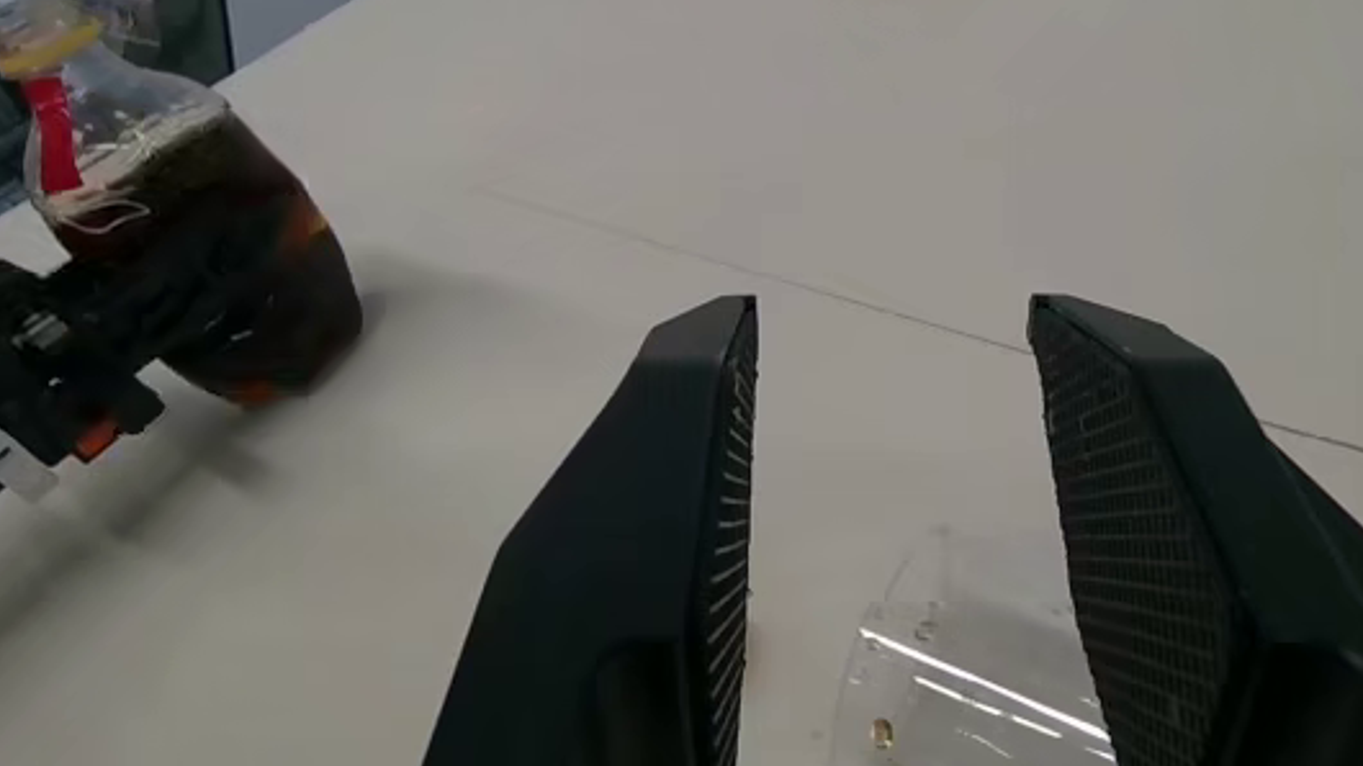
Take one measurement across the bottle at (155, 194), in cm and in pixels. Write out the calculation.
Actual span ≈ 6.1 cm
Opposite edges: (84, 258), (238, 121)
Apparent span = sqrt((238 - 84)^2 + (258 - 121)^2) = 206 px
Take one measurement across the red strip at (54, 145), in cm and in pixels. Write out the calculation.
Actual span ≈ 3.2 cm
Opposite edges: (41, 79), (64, 189)
Apparent span = sqrt((64 - 41)^2 + (189 - 79)^2) = 112 px
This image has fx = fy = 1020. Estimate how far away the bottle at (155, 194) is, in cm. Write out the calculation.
Distance from the camera = focal length * actual span / apparent span = 1020 * 6.1 / 206 = 30.2 cm
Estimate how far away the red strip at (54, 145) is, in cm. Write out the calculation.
Distance from the camera = focal length * actual span / apparent span = 1020 * 3.2 / 112 = 29.1 cm
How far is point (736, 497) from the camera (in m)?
0.072
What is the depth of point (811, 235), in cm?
36.0
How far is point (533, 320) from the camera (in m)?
0.361
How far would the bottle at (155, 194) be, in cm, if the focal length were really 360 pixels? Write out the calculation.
Distance from the camera = focal length * actual span / apparent span = 360 * 6.1 / 206 = 10.7 cm
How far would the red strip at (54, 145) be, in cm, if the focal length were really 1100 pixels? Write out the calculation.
Distance from the camera = focal length * actual span / apparent span = 1100 * 3.2 / 112 = 31.4 cm
